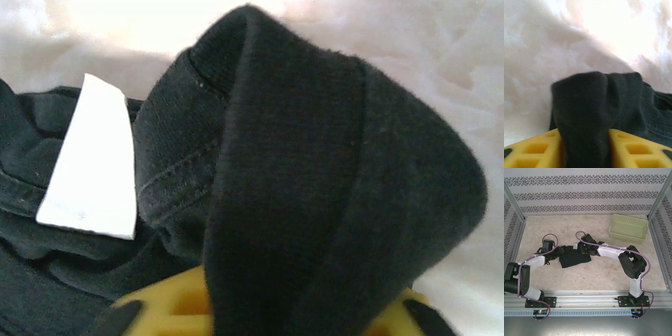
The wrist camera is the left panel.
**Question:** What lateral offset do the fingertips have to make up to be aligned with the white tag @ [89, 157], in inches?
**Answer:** Left 2.1 inches

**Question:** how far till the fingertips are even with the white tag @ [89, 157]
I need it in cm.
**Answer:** 1.6 centimeters

